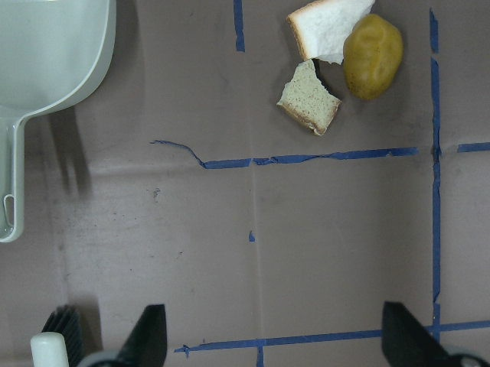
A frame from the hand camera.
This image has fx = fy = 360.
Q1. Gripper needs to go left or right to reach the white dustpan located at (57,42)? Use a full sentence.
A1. The side of the gripper that the white dustpan located at (57,42) is on is the left.

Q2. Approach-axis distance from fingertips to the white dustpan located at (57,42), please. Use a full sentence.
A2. Projected onto the approach axis, the distance from the fingertips to the white dustpan located at (57,42) comes to 287 millimeters.

